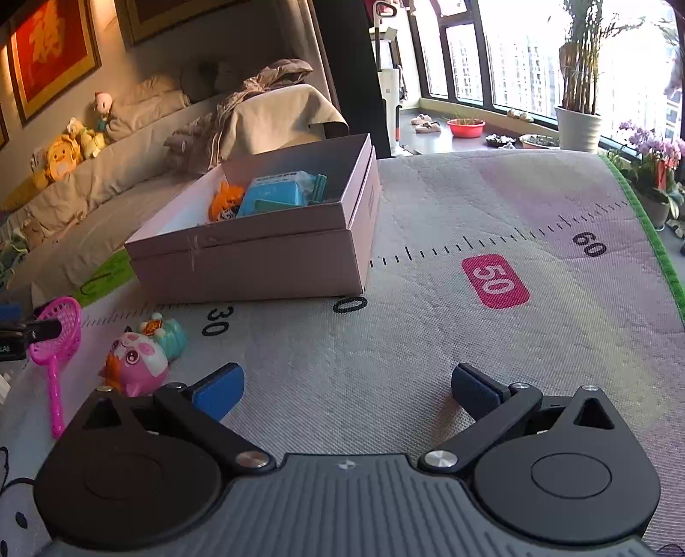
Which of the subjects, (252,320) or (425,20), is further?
(425,20)

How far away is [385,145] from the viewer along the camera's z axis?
4.873 feet

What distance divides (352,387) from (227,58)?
1.716 meters

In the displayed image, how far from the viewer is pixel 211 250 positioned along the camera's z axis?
8.18 inches

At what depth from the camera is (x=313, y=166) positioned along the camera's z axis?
343mm

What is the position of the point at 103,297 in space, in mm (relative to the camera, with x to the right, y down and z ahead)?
(-293, 9, 303)

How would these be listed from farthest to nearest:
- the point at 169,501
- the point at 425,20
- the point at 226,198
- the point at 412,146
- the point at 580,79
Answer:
the point at 425,20 → the point at 412,146 → the point at 580,79 → the point at 226,198 → the point at 169,501

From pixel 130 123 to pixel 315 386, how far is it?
1685mm

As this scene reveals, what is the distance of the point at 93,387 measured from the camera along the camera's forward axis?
0.629 feet

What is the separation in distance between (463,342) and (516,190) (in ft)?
0.680

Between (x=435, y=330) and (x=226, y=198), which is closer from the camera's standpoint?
(x=435, y=330)

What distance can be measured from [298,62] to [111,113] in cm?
107.4

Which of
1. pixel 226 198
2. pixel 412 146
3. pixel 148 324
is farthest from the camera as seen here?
pixel 412 146

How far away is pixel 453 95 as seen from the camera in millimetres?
2940

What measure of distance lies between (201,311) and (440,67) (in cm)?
389.3

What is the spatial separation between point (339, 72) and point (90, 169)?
135.0cm

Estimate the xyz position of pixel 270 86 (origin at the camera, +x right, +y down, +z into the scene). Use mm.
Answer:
(-267, -714, 934)

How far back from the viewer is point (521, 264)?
20.6cm

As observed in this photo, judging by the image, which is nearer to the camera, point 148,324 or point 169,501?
point 169,501

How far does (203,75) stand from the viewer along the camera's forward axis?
1.205 metres

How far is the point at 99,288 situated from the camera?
32.4cm

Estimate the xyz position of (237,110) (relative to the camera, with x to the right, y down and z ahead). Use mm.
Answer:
(-318, -521, 787)

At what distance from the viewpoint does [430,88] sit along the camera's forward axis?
3.310 m
